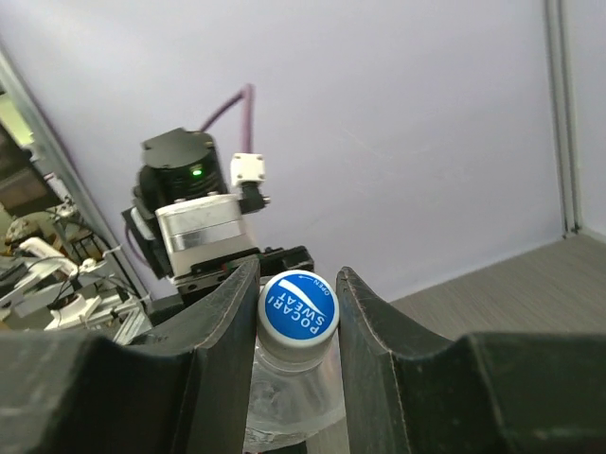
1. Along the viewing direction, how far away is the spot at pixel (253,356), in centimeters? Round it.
Roughly 13 cm.
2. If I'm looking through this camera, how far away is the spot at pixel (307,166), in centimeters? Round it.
80 cm from the camera.
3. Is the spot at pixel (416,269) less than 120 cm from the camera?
yes
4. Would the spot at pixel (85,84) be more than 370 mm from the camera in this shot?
yes
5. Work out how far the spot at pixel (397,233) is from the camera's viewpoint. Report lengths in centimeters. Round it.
Its depth is about 87 cm.
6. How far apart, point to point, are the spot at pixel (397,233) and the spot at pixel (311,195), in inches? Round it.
Best guess: 9 in.
